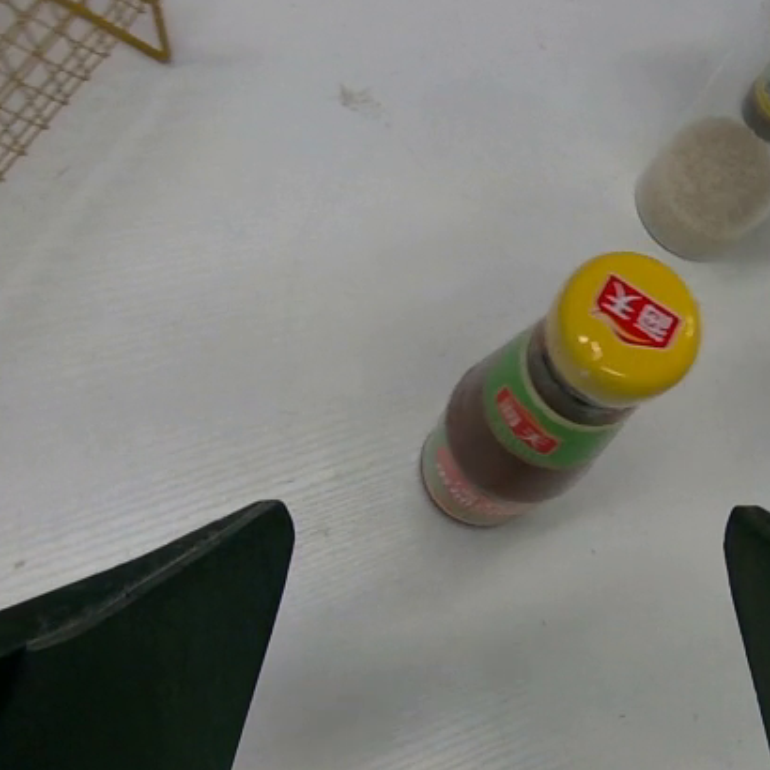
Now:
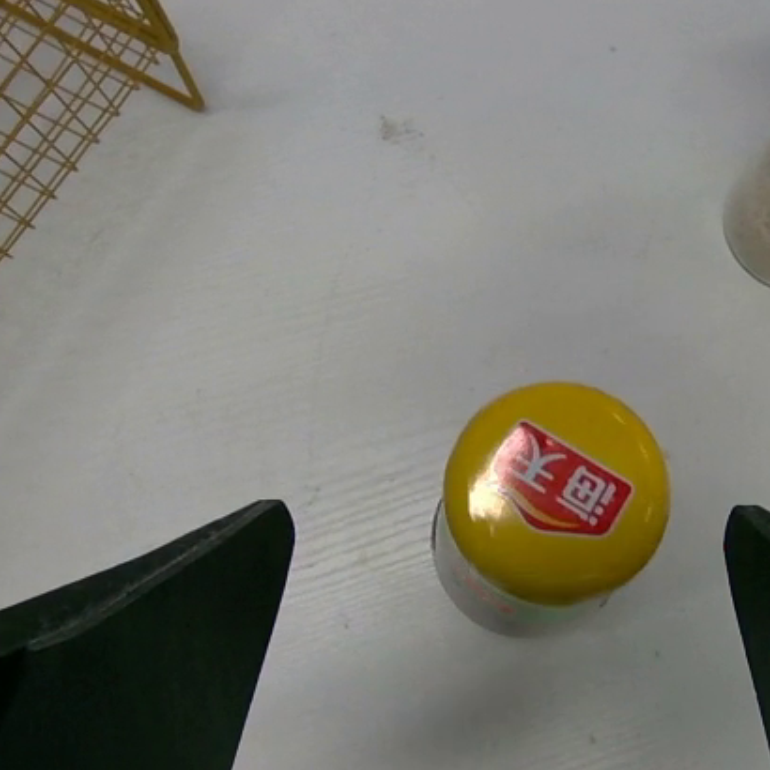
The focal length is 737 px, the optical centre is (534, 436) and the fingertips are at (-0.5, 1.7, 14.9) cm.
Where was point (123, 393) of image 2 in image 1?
[97, 322]
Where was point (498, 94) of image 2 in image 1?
[444, 75]
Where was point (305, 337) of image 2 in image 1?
[276, 277]
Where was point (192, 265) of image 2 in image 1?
[163, 206]
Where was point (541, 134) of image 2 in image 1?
[483, 112]
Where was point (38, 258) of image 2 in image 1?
[5, 191]
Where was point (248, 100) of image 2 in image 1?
[213, 57]
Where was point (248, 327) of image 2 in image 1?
[221, 266]
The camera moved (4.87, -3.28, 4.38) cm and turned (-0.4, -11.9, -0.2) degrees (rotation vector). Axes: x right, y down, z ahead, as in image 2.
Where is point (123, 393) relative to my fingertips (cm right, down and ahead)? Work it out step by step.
Match in image 1: (97, 322)
Lens distortion: small
With the camera's turn undone = (97, 322) rotated by (0.4, 11.9, 0.2) degrees = (284, 326)
Disparity in x = 284 - 123 = 161 px
Pixels from centre = 284 - 534 = -250 px
Depth = (focal length * move right - pixels from centre * move ahead) / disparity = (737 * 4.87 - (-250) * 4.38) / 161 = (3589.19 - (-1095)) / 161 = 4684.19 / 161 = 29.1 cm
Right of the camera ~ -16.4 cm
Down from the camera ~ -1.7 cm
From the fingertips = (right, down, depth) - fingertips = (-16.4, -1.7, 29.1) - (-0.5, 1.7, 14.9) = (-15.9, -3.4, 14.2) cm
If I closed now, would that point be between the fingertips? no
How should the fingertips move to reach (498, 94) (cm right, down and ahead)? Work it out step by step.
Match in image 1: (444, 75)
Lens distortion: small
With the camera's turn undone = (444, 75) rotated by (0.4, 11.9, 0.2) degrees = (599, 70)
Disparity in x = 599 - 498 = 101 px
Pixels from centre = 599 - 534 = 65 px
Depth = (focal length * move right - pixels from centre * move ahead) / disparity = (737 * 4.87 - 65 * 4.38) / 101 = (3589.19 - 284.7) / 101 = 3304.49 / 101 = 32.7 cm
Right of the camera = (x - centre x) * depth / focal length = (498 - 534) * 32.7 / 737 = -1.6 cm
Down from the camera = (y - centre y) * depth / focal length = (94 - 436) * 32.7 / 737 = -15.2 cm
From the fingertips = (right, down, depth) - fingertips = (-1.6, -15.2, 32.7) - (-0.5, 1.7, 14.9) = (-1.1, -16.9, 17.8) cm
If I closed now, would that point be between the fingertips? no
